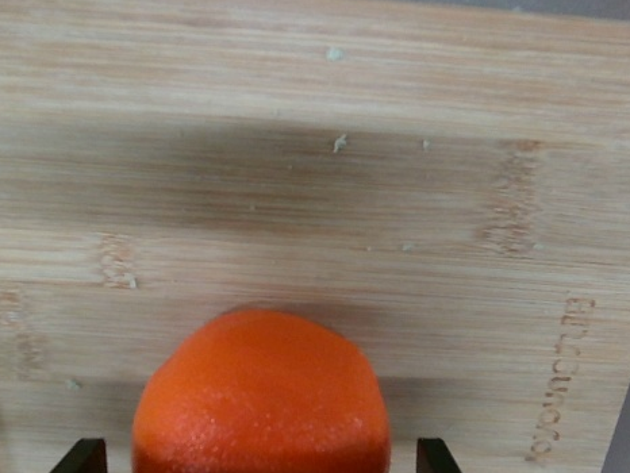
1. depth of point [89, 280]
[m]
About 0.165 m from the camera.
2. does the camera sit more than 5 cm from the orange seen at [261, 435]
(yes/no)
yes
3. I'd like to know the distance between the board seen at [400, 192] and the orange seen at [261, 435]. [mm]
About 81 mm, straight-line.
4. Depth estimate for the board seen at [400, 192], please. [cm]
Approximately 16.0 cm.
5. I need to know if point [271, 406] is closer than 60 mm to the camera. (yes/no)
no
